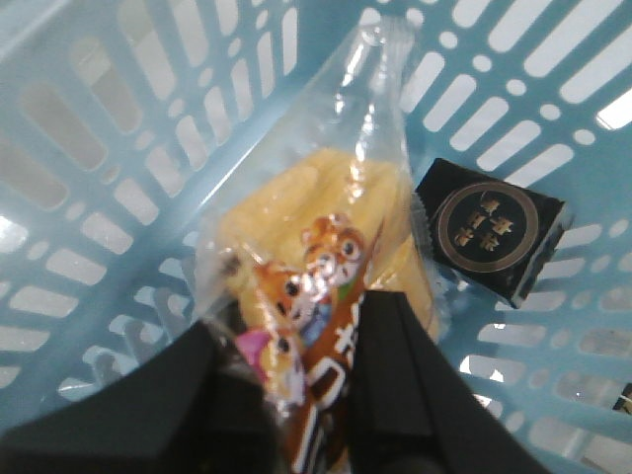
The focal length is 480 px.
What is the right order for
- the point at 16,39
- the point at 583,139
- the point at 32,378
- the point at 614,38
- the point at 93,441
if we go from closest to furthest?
1. the point at 93,441
2. the point at 16,39
3. the point at 614,38
4. the point at 583,139
5. the point at 32,378

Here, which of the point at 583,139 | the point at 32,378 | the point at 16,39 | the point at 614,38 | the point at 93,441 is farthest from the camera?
the point at 32,378

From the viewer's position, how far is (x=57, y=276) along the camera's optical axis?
21.4 centimetres

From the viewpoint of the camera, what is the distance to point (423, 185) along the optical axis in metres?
0.271

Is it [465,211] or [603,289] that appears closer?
[603,289]

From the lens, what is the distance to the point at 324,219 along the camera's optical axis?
0.362 ft

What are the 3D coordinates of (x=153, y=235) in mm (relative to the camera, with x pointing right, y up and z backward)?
(-89, -11, -264)

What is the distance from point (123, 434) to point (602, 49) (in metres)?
0.204

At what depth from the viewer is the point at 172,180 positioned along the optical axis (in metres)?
0.246

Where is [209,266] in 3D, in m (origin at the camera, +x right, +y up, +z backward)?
(-0.024, -0.011, -0.107)

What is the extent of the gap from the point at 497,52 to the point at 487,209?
0.245ft

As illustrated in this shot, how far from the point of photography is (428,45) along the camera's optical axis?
23.9 centimetres

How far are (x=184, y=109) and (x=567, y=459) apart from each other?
0.635ft

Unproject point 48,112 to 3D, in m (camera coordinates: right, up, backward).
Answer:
(-0.081, 0.031, -0.148)

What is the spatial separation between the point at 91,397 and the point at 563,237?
229mm

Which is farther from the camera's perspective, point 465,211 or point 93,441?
point 465,211

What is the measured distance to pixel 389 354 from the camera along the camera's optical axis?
0.088 meters

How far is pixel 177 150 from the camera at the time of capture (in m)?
0.231

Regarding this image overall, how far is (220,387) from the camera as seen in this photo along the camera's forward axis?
8.5cm

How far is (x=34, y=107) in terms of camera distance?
142 millimetres

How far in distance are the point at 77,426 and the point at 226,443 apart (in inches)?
0.90

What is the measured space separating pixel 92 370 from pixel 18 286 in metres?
0.080

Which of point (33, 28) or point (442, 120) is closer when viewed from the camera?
point (33, 28)
